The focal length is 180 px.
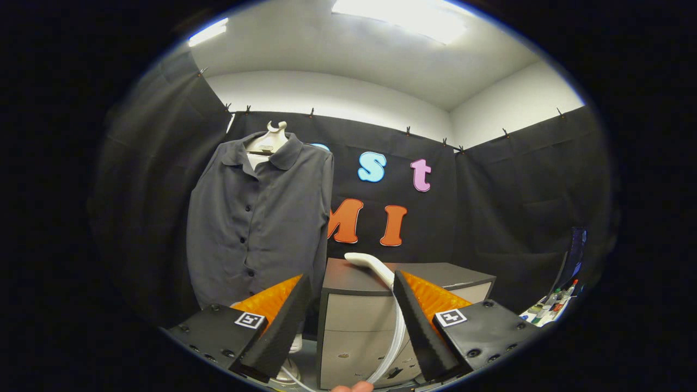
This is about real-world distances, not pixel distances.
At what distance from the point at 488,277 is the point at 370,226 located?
0.90 m

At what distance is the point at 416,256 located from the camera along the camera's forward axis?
4.235 ft

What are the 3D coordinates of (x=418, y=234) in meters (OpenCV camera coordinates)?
(0.513, 0.286, 1.314)

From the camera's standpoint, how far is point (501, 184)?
1036mm

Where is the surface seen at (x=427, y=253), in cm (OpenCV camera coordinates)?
(60.2, 46.7, 130.7)

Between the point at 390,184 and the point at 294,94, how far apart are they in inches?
75.12

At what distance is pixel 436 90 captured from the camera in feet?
6.63

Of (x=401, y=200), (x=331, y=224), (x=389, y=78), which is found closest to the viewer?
(x=331, y=224)

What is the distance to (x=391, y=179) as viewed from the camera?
1.32 m

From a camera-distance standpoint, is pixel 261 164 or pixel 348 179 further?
pixel 348 179

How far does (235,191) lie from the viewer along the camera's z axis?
44.3 centimetres

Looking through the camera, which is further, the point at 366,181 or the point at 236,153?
the point at 366,181

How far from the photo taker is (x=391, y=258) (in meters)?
1.25

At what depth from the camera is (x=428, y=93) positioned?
7.069 feet

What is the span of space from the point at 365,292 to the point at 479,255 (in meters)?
1.25

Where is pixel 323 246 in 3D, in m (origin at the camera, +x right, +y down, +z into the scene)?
(-0.083, 0.140, 0.479)

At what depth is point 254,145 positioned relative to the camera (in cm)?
51.2

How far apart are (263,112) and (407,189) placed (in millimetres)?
1486

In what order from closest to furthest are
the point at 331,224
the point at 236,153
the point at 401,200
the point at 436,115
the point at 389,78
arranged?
the point at 236,153
the point at 331,224
the point at 401,200
the point at 389,78
the point at 436,115

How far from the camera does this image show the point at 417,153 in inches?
56.14

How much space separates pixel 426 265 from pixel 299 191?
574 millimetres

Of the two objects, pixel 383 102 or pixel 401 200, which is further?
pixel 383 102

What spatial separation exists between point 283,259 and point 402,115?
2.52 m
